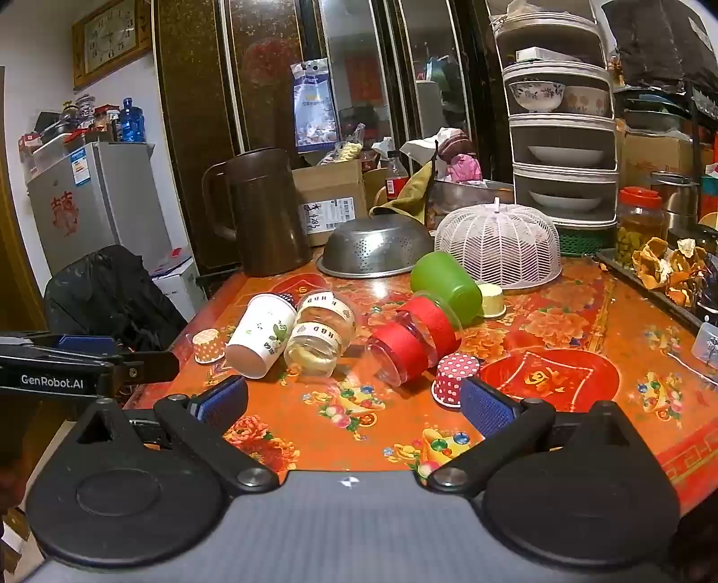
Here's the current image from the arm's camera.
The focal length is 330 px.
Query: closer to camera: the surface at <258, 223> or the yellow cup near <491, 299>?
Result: The yellow cup near <491, 299>.
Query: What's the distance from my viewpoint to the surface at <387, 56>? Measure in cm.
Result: 100.1cm.
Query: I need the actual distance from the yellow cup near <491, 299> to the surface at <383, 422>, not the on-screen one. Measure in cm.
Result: 20.6cm.
